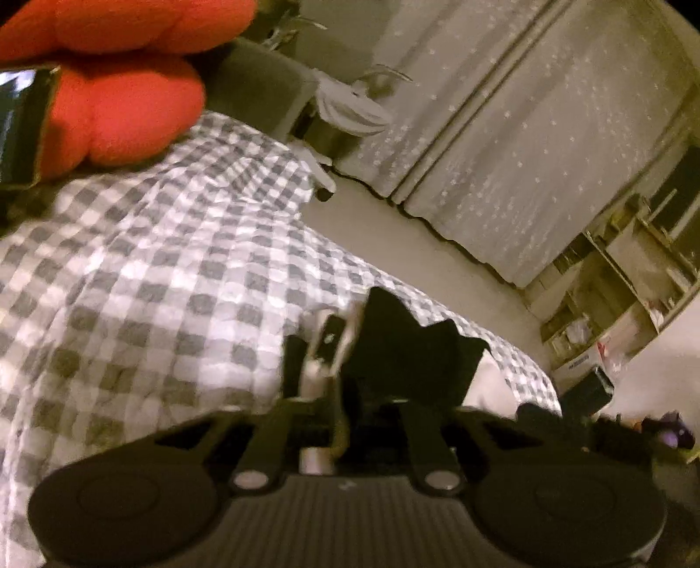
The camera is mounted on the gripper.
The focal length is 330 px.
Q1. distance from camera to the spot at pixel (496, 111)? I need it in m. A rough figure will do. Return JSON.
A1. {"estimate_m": 1.35}

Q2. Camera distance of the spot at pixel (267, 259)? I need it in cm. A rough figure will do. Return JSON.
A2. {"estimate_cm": 26}

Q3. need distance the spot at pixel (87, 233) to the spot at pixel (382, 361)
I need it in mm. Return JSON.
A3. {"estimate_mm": 226}

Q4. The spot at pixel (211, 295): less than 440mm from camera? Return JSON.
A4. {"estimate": true}

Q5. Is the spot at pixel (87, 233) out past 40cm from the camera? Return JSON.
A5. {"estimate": false}

